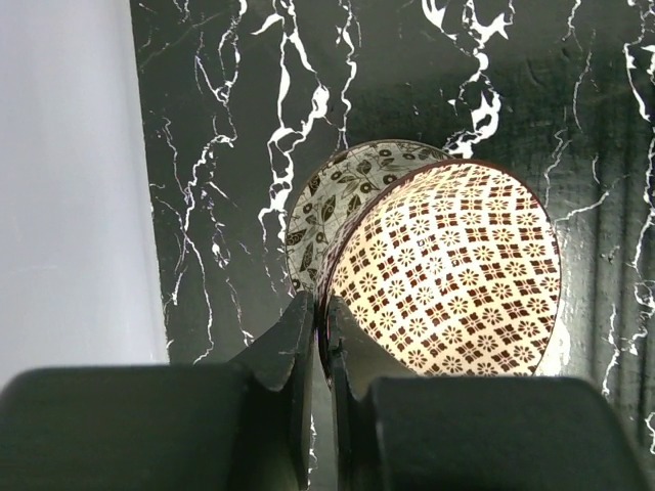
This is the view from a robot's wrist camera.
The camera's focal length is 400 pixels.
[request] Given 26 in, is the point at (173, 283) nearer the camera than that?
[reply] Yes
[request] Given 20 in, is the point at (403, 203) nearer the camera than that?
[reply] Yes
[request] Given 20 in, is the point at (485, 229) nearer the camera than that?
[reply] Yes
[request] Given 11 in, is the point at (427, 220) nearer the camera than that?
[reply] Yes
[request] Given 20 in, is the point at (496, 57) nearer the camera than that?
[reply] Yes
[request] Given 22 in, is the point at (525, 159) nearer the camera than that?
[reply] Yes
